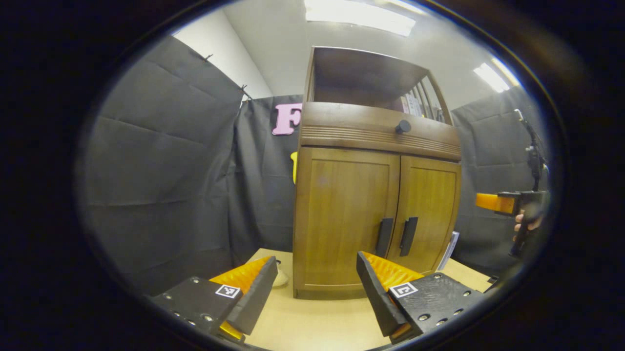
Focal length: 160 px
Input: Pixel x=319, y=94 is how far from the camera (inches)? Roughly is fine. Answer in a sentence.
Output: In this image, the depth of pixel x=319, y=94 is roughly 35 in.
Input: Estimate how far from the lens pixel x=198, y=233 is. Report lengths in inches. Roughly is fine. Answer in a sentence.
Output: Along the camera's viewing axis, pixel x=198, y=233 is 31 in out.
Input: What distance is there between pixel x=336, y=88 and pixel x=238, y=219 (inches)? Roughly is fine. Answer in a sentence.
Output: A straight line from pixel x=336, y=88 to pixel x=238, y=219 would be 54 in long.
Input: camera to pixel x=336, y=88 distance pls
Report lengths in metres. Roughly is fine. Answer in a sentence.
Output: Measured from the camera, pixel x=336, y=88 is 0.90 m away.
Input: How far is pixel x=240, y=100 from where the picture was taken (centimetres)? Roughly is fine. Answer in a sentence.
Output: Measured from the camera, pixel x=240, y=100 is 134 cm away.
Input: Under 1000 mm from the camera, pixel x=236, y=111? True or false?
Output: false
